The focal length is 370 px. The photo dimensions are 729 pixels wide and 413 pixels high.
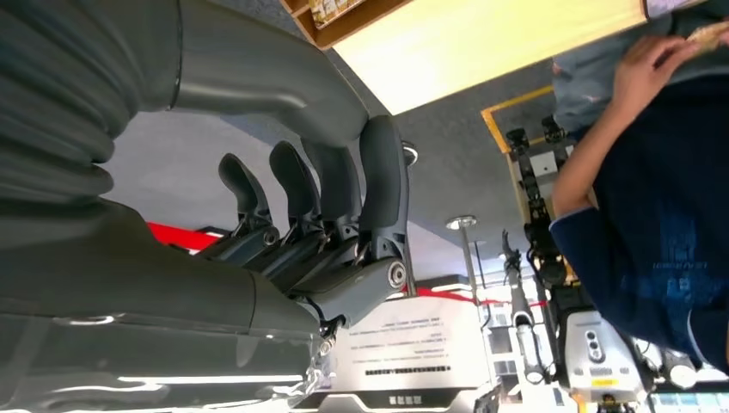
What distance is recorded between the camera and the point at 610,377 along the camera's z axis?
1.470m

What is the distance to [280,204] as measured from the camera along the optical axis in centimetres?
276.2

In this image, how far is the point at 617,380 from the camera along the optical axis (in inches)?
57.47

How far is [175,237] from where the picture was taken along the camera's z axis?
891 mm

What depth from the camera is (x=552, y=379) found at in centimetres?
158.8

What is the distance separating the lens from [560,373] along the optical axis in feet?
5.129
